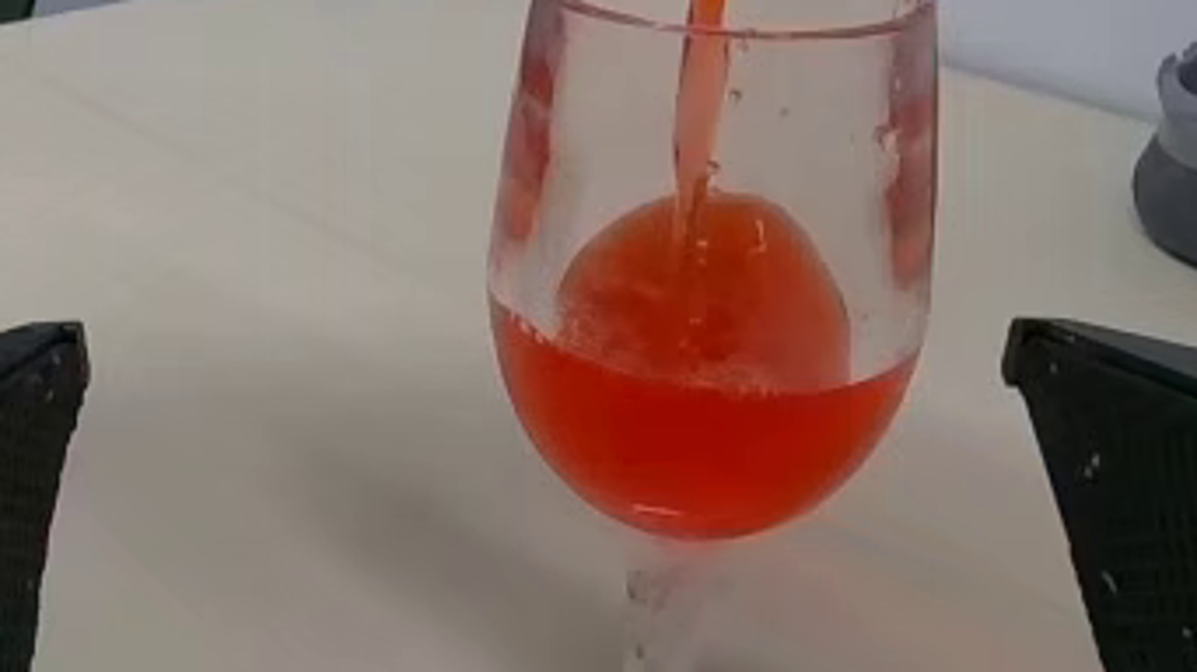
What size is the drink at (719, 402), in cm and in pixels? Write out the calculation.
Physical size ~ 5.5 cm
Endpoints: (591, 242), (806, 509)
Size in the image = sqrt((806 - 591)**2 + (509 - 242)**2) = 343 px
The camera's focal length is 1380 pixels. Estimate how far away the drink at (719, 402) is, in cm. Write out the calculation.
Distance = focal length * physical size / size in the image = 1380 * 5.5 / 343 = 22.1 cm
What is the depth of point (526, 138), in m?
0.217
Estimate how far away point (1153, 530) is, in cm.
8.4
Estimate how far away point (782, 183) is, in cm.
19.6
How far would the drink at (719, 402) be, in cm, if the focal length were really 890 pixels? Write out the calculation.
Distance = focal length * physical size / size in the image = 890 * 5.5 / 343 = 14.3 cm
